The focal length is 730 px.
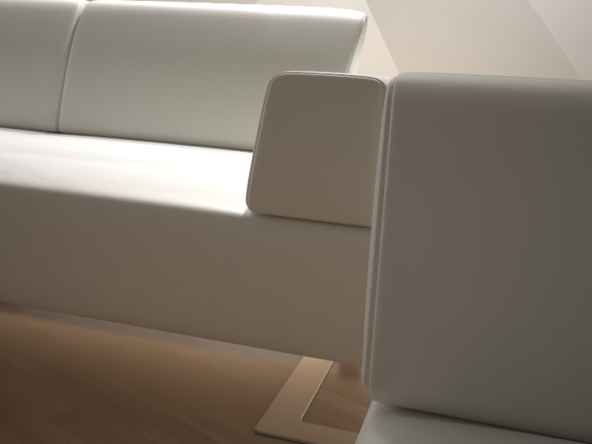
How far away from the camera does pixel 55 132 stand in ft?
5.98

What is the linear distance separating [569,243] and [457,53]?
5.93ft

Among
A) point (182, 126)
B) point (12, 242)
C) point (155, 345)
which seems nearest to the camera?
point (12, 242)

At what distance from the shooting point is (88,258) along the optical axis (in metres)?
1.11

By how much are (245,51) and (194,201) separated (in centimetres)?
68

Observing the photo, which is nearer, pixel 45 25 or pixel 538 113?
pixel 538 113

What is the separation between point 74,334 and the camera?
1.59m

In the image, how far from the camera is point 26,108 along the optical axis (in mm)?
1781

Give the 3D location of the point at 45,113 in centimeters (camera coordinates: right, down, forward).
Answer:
(-62, -26, 177)

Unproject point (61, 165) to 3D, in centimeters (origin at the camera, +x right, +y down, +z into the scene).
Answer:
(-40, -9, 123)

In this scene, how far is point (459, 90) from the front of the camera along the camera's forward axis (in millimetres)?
446

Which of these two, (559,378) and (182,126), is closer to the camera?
(559,378)

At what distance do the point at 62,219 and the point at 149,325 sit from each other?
21 cm

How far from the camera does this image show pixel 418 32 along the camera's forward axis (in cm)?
220

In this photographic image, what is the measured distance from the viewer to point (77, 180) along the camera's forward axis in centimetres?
115

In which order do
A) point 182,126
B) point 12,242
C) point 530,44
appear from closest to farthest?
point 12,242 → point 182,126 → point 530,44

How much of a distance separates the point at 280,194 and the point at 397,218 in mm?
575

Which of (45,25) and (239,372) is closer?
(239,372)

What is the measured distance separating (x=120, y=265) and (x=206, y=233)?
15cm

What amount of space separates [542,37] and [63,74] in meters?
1.28

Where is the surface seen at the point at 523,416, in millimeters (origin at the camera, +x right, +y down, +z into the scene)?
(126, 105, 443)

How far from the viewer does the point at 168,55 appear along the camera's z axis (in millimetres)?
1695

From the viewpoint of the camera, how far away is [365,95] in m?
0.97
